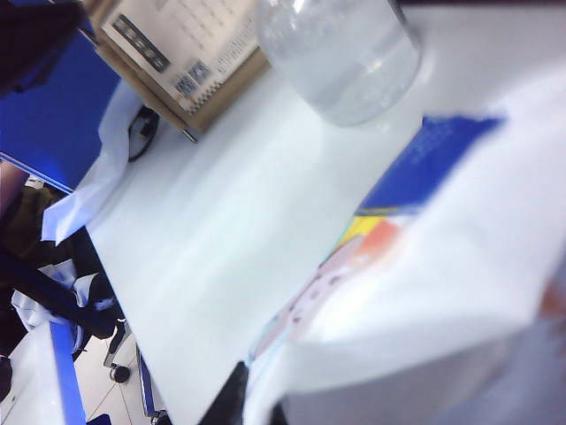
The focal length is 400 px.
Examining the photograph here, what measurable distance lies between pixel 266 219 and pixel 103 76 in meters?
0.420

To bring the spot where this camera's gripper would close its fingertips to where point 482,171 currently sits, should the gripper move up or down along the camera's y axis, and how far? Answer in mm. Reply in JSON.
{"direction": "up", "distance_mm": 58}

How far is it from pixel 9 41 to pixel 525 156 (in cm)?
28.4

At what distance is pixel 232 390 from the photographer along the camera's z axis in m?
0.084

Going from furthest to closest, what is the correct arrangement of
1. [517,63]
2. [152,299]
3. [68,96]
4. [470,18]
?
[68,96]
[152,299]
[470,18]
[517,63]

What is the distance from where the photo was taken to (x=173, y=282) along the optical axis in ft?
1.110

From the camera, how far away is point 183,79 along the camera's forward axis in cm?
40.0

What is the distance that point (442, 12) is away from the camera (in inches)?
11.07

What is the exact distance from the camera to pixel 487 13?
25.5 centimetres

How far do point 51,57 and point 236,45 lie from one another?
0.181 m

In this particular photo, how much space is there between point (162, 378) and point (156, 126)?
0.334 meters

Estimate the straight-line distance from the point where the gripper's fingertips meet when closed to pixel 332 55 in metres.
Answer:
0.185

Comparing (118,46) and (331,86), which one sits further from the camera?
(118,46)

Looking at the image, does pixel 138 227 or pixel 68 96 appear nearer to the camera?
pixel 138 227

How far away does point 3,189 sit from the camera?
801 mm

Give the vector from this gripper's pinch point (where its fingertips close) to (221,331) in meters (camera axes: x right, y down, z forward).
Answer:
(-0.036, 0.045, 0.179)

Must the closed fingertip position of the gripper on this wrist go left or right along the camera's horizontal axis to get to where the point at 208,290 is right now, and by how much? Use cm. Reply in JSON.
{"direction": "left", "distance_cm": 5.1}

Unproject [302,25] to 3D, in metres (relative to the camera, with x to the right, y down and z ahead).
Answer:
(0.008, -0.102, 0.221)

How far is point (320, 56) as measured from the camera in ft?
0.744

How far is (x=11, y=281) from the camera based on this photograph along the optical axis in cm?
87.7

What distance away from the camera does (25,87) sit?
0.840ft

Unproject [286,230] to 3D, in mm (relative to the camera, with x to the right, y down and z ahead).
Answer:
(-1, 14, 281)

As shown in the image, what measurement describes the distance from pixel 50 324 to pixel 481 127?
481 millimetres

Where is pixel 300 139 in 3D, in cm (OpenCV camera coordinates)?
(1.0, -5.7, 32.0)

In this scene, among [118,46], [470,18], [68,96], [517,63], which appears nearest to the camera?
[517,63]

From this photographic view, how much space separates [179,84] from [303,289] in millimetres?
265

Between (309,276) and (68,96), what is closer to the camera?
(309,276)
